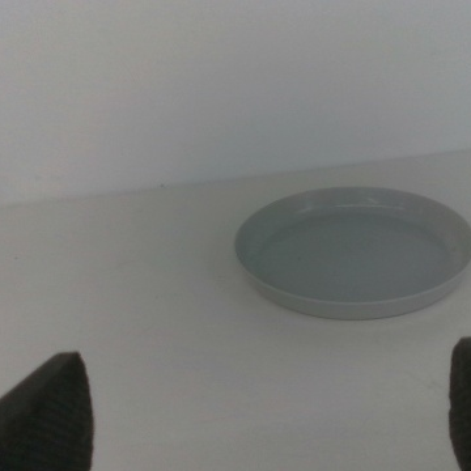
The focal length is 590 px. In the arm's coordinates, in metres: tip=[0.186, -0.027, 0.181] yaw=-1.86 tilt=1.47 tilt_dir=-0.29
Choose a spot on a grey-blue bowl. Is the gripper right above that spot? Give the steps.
Grey-blue bowl: at (356, 249)
Spot straight below the gripper: below the image
Gap right in the image ≈ 0.076 m
Gap up in the image ≈ 0.342 m
Image right, in the arm's axes = (cos(yaw), sin(yaw)) = (cos(-1.86), sin(-1.86)) = (-0.285, -0.958)
Image up, in the arm's axes = (-sin(yaw), cos(yaw)) = (0.958, -0.285)
Move = gap right × image right + gap up × image up = 0.076 × (-0.285, -0.958) + 0.342 × (0.958, -0.285) = (0.306, -0.170) m
Target = tip + move = (0.186, -0.027) + (0.306, -0.170) = (0.492, -0.197) m
Length of the move = √(0.306² + (-0.170)²) = 0.350 m
Lined up (within 0.02 m)? 0.350 ≥ 0.02, so no
